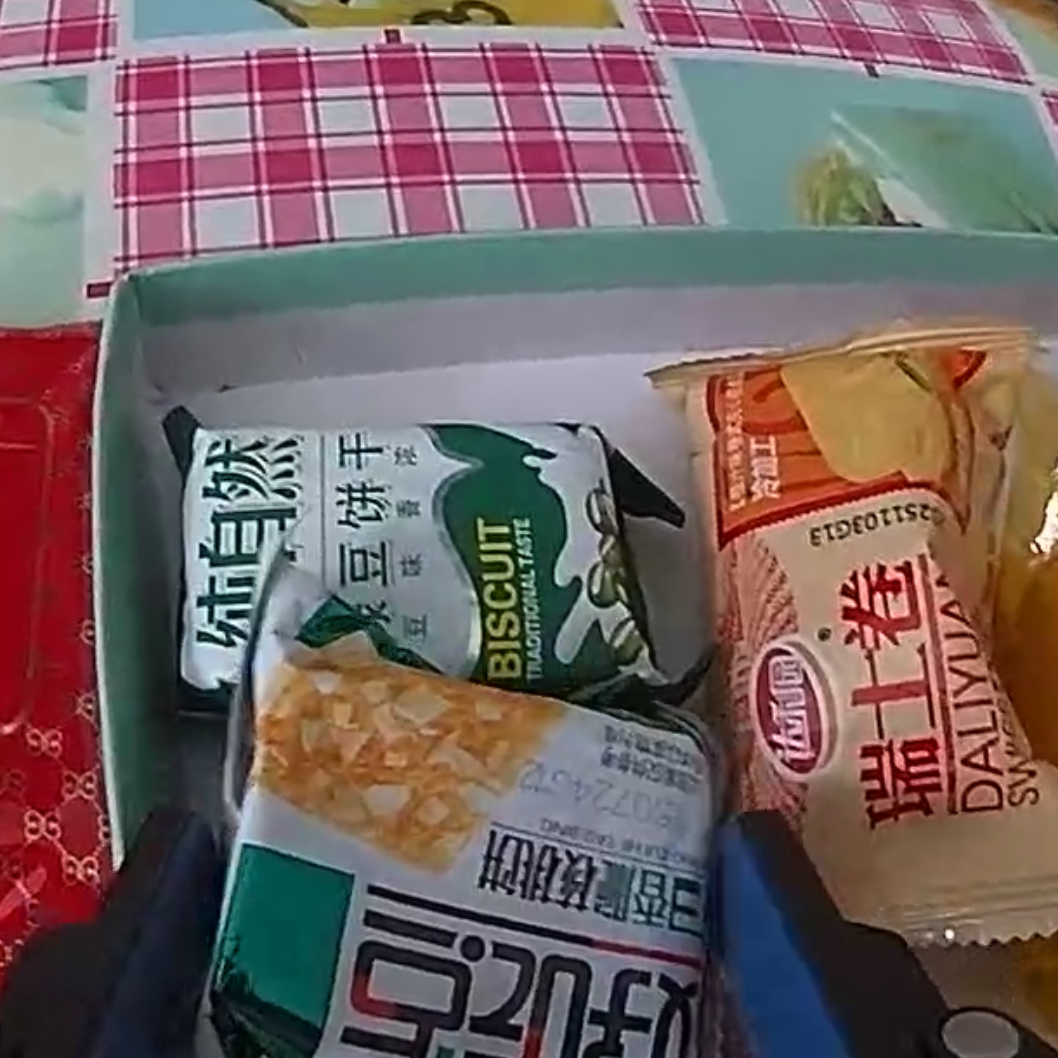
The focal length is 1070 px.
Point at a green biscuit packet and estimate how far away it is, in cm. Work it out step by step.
Pixel: (411, 547)
Endpoints: (183, 560), (632, 564)
Span in the image = √((632 - 183)² + (564 - 560)²) = 449 px
True span ≈ 6.1 cm
Depth = focal length × true span / span in the image = 1070 × 6.1 / 449 = 14.5 cm
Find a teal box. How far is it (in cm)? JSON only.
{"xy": [810, 264], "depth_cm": 18.6}
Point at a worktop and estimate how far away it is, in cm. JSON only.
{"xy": [392, 130], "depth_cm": 21.0}
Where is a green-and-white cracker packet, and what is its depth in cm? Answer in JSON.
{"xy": [483, 932], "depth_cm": 10.2}
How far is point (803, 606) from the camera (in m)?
0.135
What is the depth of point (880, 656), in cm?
12.7
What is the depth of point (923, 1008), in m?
0.079
